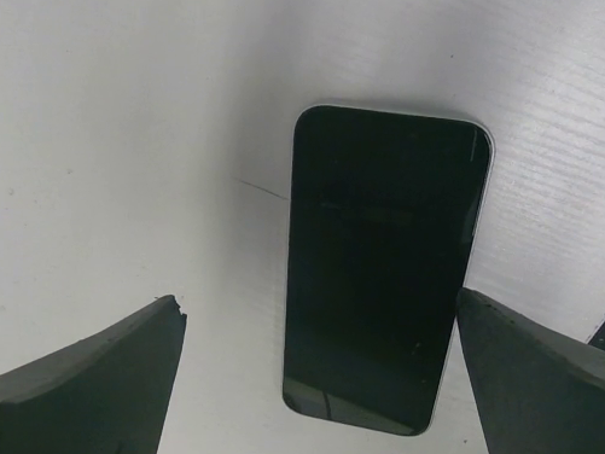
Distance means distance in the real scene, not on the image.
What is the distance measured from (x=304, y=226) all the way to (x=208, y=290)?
0.06m

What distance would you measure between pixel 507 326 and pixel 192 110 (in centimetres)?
13.7

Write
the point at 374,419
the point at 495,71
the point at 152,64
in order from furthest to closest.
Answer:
the point at 374,419 > the point at 152,64 > the point at 495,71

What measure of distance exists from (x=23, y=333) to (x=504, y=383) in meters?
0.24

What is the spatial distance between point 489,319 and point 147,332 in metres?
0.09

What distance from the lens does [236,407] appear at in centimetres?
23.8

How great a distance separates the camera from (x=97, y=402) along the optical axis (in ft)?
0.30

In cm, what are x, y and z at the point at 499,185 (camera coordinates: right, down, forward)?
(7.1, -1.5, 16.7)

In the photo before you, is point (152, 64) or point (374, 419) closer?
point (152, 64)

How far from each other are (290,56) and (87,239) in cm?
12.6

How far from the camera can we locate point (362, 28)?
15.9 cm

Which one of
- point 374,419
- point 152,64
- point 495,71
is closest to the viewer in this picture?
point 495,71

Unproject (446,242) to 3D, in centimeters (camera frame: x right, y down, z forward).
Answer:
(5.3, 0.6, 17.2)

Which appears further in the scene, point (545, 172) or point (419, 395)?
point (419, 395)

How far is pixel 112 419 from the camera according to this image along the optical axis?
99mm

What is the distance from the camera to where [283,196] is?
188mm

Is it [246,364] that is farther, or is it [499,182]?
[246,364]

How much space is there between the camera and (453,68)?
15.7 centimetres

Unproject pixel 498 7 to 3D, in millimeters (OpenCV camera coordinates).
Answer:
(62, -69, 147)

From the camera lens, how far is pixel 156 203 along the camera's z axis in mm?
204

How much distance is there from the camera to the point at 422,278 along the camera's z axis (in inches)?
7.07

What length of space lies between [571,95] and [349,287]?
10.4cm

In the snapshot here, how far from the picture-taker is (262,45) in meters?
0.17
